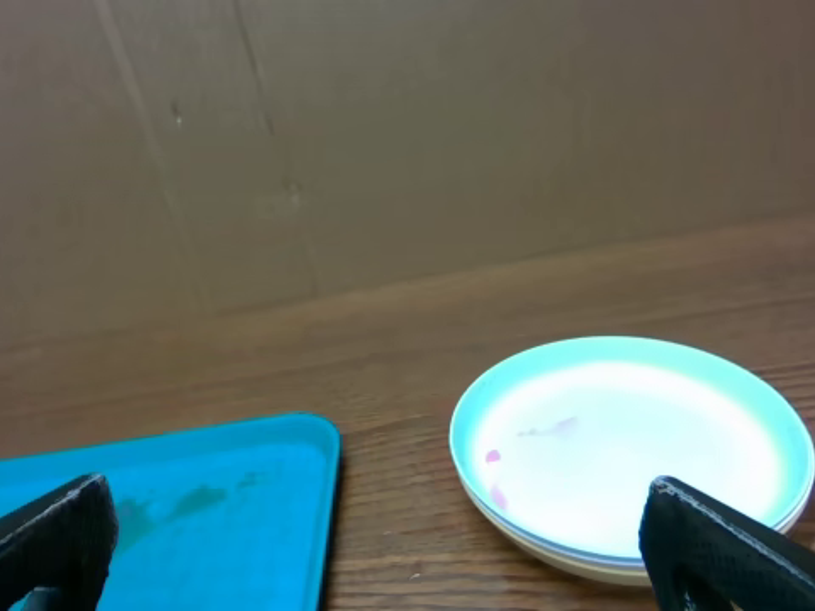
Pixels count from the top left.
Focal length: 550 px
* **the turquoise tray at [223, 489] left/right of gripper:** left
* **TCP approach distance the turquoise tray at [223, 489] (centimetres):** 21.9
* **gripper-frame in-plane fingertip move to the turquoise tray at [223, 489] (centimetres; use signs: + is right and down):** (-10.6, 20.3)
